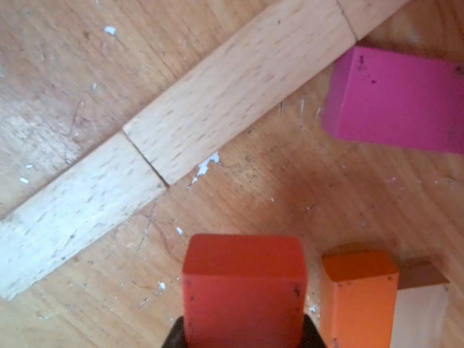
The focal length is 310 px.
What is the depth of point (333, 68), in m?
0.11
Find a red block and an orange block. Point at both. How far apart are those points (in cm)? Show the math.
Red block: pixel (244, 274), depth: about 7.2 cm
Orange block: pixel (360, 277), depth: about 12.6 cm
Offset in the image plane: about 5.2 cm
Depth offset = 12.6 - 7.2 = 5.4 cm
Distance = sqrt(offset in the image plane^2 + depth offset^2) = sqrt(5.2^2 + 5.4^2) = 7.5 cm
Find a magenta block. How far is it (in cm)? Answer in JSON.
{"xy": [400, 100], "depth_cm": 10.3}
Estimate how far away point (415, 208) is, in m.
0.14
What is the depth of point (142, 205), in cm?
10.8
